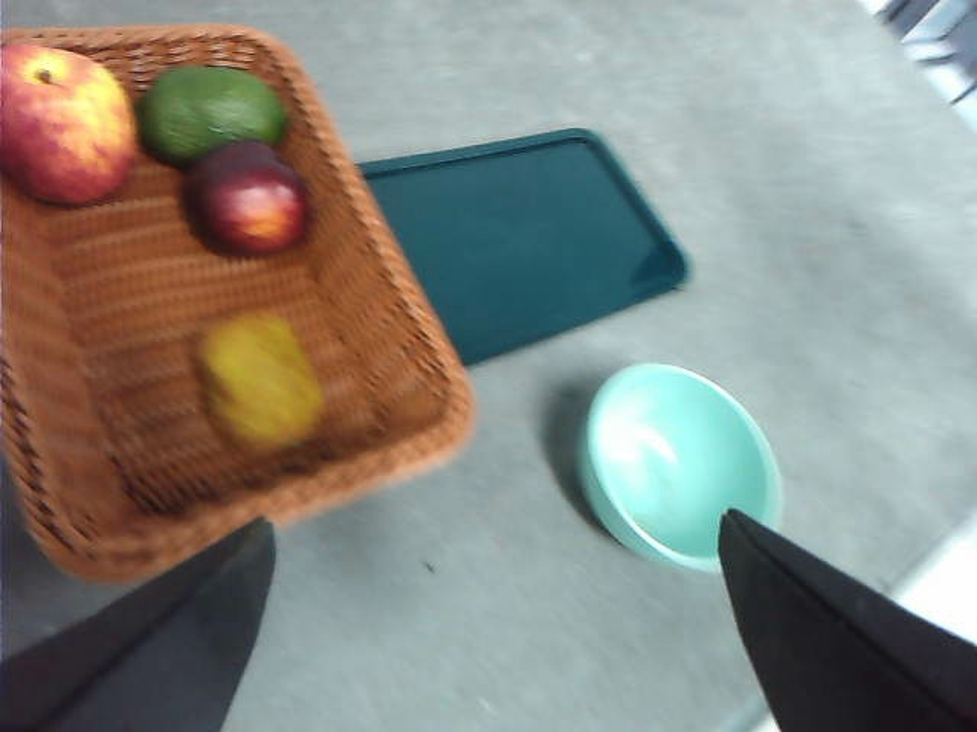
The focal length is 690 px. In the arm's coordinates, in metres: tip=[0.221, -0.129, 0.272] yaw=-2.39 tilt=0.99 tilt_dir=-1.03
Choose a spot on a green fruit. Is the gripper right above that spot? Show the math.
Green fruit: at (211, 112)
Going straight down, the gripper lands at: (335, 722)
Offset right in the picture ≈ -0.116 m
Offset up in the picture ≈ 0.289 m
Picture right, in the arm's axes = (cos(yaw), sin(yaw)) = (cos(-2.39), sin(-2.39)) = (-0.731, -0.683)
Picture up, in the arm's axes = (-sin(yaw), cos(yaw)) = (0.683, -0.731)
Move = offset right * picture right + offset up * picture up = -0.116 * (-0.731, -0.683) + 0.289 * (0.683, -0.731) = (0.282, -0.132) m
Target = tip + move = (0.221, -0.129) + (0.282, -0.132) = (0.503, -0.261) m
Length of the move = sqrt(0.282^2 + (-0.132)^2) = 0.311 m
Lined up (within 0.02 m)? 0.311 >= 0.02, so no
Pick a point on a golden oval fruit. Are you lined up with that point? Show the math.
Golden oval fruit: at (260, 378)
Going straight down, the gripper lands at: (335, 722)
Offset right in the picture ≈ -0.061 m
Offset up in the picture ≈ 0.134 m
Picture right, in the arm's axes = (cos(yaw), sin(yaw)) = (cos(-2.39), sin(-2.39)) = (-0.731, -0.683)
Picture up, in the arm's axes = (-sin(yaw), cos(yaw)) = (0.683, -0.731)
Move = offset right * picture right + offset up * picture up = -0.061 * (-0.731, -0.683) + 0.134 * (0.683, -0.731) = (0.136, -0.056) m
Target = tip + move = (0.221, -0.129) + (0.136, -0.056) = (0.357, -0.185) m
Length of the move = sqrt(0.136^2 + (-0.056)^2) = 0.147 m
Lined up (within 0.02 m)? 0.147 >= 0.02, so no
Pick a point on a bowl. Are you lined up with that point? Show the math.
Bowl: at (678, 462)
Going straight down, the gripper lands at: (335, 722)
Offset right in the picture ≈ 0.203 m
Offset up in the picture ≈ 0.161 m
Picture right, in the arm's axes = (cos(yaw), sin(yaw)) = (cos(-2.39), sin(-2.39)) = (-0.731, -0.683)
Picture up, in the arm's axes = (-sin(yaw), cos(yaw)) = (0.683, -0.731)
Move = offset right * picture right + offset up * picture up = 0.203 * (-0.731, -0.683) + 0.161 * (0.683, -0.731) = (-0.038, -0.256) m
Target = tip + move = (0.221, -0.129) + (-0.038, -0.256) = (0.183, -0.385) m
Length of the move = sqrt((-0.038)^2 + (-0.256)^2) = 0.259 m
Lined up (within 0.02 m)? 0.259 >= 0.02, so no
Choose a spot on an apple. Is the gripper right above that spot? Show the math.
Apple: at (61, 102)
Going straight down, the gripper lands at: (335, 722)
Offset right in the picture ≈ -0.175 m
Offset up in the picture ≈ 0.249 m
Picture right, in the arm's axes = (cos(yaw), sin(yaw)) = (cos(-2.39), sin(-2.39)) = (-0.731, -0.683)
Picture up, in the arm's axes = (-sin(yaw), cos(yaw)) = (0.683, -0.731)
Move = offset right * picture right + offset up * picture up = -0.175 * (-0.731, -0.683) + 0.249 * (0.683, -0.731) = (0.298, -0.062) m
Target = tip + move = (0.221, -0.129) + (0.298, -0.062) = (0.519, -0.191) m
Length of the move = sqrt(0.298^2 + (-0.062)^2) = 0.304 m
Lined up (within 0.02 m)? 0.304 >= 0.02, so no
